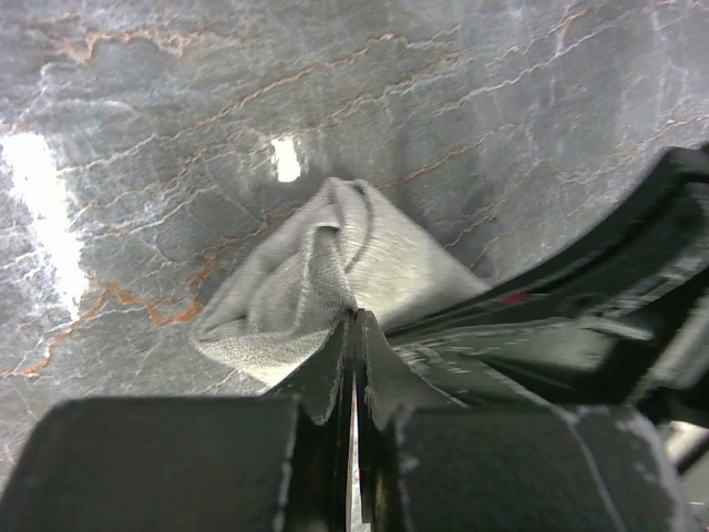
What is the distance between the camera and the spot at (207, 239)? The spot at (207, 239) sits about 14.4 cm away.
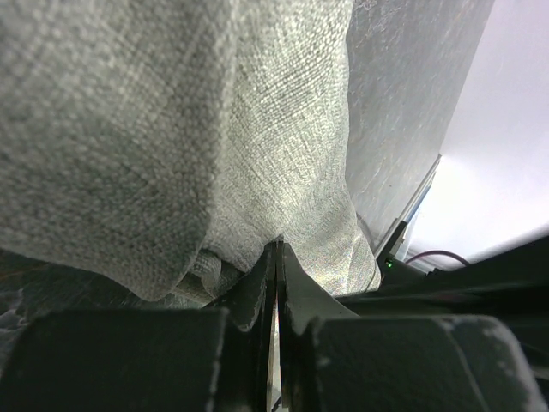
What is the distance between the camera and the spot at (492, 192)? The spot at (492, 192) sits about 65.3 cm away.
